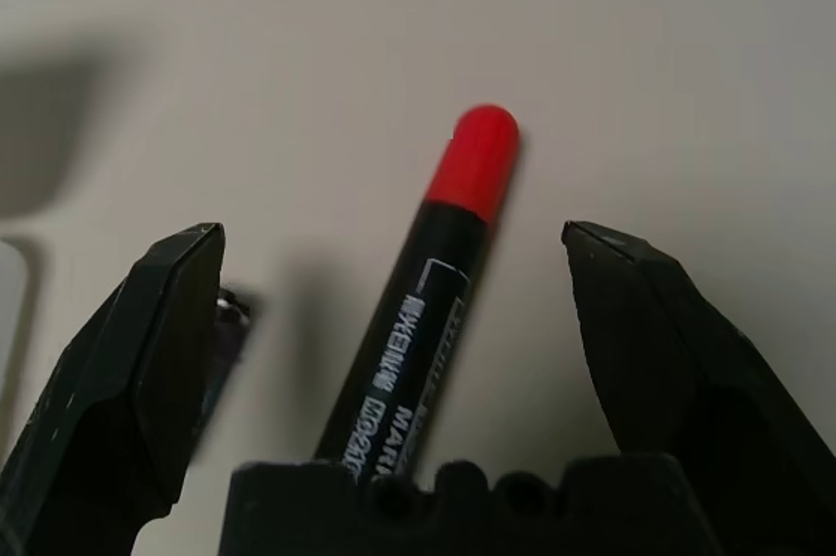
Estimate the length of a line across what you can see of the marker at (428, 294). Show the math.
True size ≈ 1.8 cm
Endpoints: (389, 279), (467, 310)
Apparent size = sqrt((467 - 389)^2 + (310 - 279)^2) = 84 px
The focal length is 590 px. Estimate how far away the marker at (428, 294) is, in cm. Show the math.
Distance from the camera = focal length * true size / apparent size = 590 * 1.8 / 84 = 12.6 cm
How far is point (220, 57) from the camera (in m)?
0.19
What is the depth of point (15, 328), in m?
0.16
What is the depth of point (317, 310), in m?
0.15
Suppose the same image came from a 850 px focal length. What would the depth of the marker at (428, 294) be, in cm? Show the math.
Distance from the camera = focal length * true size / apparent size = 850 * 1.8 / 84 = 18.2 cm
